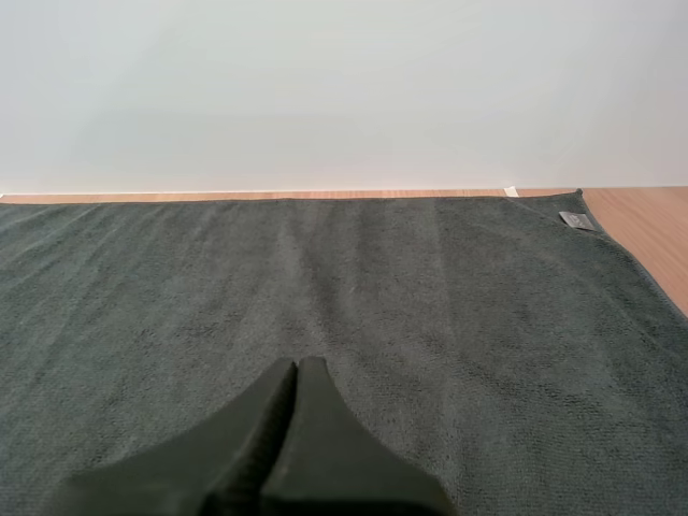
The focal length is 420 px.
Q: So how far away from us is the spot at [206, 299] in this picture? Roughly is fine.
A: 0.33 metres
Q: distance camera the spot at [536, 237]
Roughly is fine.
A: 0.39 metres
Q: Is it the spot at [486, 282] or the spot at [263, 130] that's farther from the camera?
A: The spot at [263, 130]
